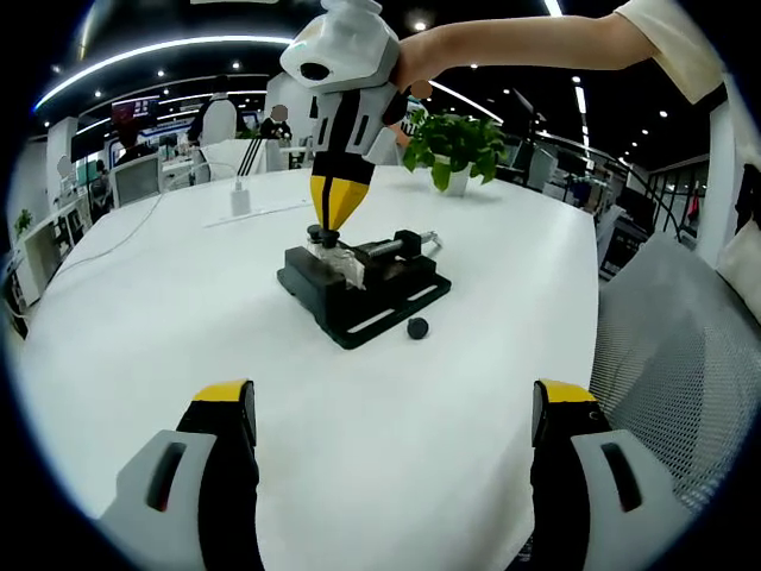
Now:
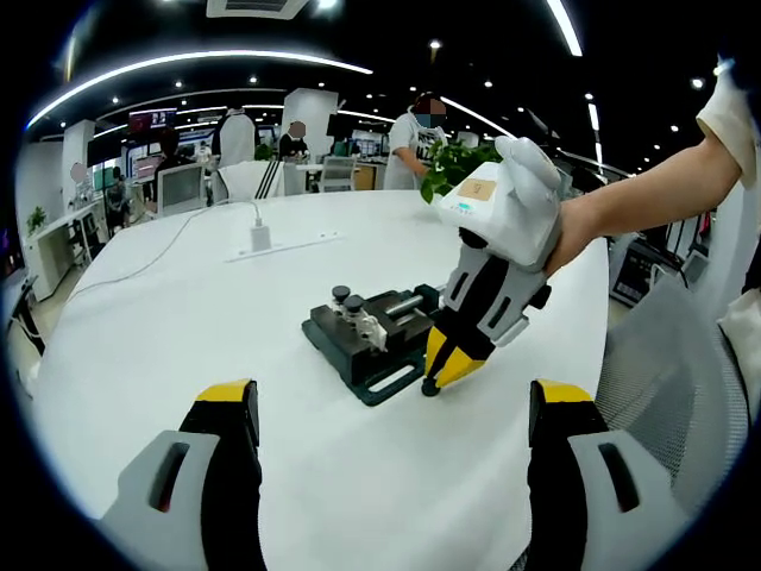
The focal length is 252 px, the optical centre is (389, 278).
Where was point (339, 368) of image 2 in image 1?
[314, 310]
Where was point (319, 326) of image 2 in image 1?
[293, 266]
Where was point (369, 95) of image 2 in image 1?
hidden
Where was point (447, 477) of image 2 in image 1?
[439, 427]
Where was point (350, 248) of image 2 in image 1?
hidden
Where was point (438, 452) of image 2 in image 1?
[426, 398]
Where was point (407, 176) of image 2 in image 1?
[390, 153]
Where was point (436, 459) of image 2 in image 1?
[425, 406]
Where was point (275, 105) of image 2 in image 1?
[258, 90]
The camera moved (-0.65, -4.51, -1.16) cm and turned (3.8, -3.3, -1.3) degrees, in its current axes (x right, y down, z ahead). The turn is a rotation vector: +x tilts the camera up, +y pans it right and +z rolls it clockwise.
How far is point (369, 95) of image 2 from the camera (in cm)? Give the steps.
Match in image 1: hidden, so can't triangulate
Estimated depth ≈ 477.2 cm
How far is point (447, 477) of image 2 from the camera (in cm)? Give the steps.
Match in image 1: (439, 427)
Lens distortion: too large to triangulate
Estimated depth ≈ 14.2 cm
